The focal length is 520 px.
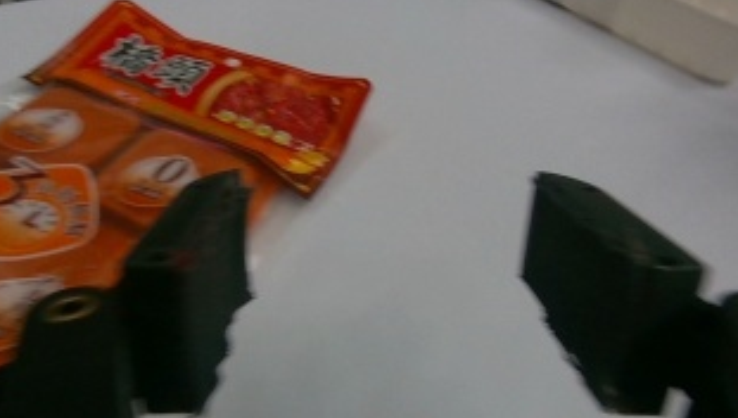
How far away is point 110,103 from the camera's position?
26.7 centimetres

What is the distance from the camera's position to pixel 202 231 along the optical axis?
0.252 ft

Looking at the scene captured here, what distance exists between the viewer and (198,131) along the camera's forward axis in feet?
0.867

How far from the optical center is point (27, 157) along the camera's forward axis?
22.3cm

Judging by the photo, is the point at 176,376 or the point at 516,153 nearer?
the point at 176,376

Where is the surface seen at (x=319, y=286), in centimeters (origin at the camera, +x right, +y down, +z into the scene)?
(-2.3, 3.4, 23.2)

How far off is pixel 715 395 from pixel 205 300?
0.067 metres

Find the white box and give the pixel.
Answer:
[691, 3]

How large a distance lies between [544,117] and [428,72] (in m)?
0.087

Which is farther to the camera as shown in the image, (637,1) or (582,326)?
(637,1)

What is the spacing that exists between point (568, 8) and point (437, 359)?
0.400m

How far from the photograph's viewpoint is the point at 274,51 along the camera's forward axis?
36.1 cm

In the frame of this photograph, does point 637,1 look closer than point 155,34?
No

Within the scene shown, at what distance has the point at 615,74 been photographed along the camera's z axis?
0.419 meters

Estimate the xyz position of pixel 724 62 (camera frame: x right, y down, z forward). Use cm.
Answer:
(28.1, -11.6, 41.8)

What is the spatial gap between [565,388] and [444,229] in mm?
91

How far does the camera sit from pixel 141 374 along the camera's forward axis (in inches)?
2.81

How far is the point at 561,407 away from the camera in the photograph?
0.214 m
